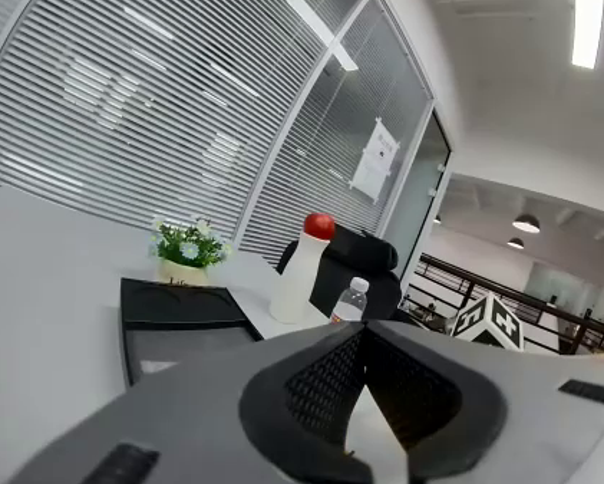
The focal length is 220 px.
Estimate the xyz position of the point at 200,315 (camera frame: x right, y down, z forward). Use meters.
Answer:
(-0.172, 0.122, 0.365)

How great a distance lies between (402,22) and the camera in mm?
904

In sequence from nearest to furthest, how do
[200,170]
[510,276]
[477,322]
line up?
[477,322], [200,170], [510,276]

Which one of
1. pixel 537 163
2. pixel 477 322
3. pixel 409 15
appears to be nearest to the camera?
pixel 477 322

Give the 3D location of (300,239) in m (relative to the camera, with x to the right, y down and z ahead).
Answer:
(-0.004, -0.007, 0.570)

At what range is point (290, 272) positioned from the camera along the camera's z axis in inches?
22.57

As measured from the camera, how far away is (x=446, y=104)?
156.7cm

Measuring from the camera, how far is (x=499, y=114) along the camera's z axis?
66.92 inches

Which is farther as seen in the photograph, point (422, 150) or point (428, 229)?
point (428, 229)

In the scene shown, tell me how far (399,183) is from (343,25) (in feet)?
4.00

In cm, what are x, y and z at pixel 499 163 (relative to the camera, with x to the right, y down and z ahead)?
(223.1, -87.6, 168.8)

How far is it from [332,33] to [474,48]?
2.32m

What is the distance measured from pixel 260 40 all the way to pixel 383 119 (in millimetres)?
931

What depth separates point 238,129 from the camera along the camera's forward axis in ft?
2.71

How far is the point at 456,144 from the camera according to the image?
199.2 cm

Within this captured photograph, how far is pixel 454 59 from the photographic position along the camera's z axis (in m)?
1.38

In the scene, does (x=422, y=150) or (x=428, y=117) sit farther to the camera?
(x=422, y=150)

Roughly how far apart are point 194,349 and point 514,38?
3.29m

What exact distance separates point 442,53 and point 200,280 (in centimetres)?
244.8

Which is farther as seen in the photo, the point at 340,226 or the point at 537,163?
the point at 537,163

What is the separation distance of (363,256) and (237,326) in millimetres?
629

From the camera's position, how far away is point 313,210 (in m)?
1.21

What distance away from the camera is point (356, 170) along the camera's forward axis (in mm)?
1281
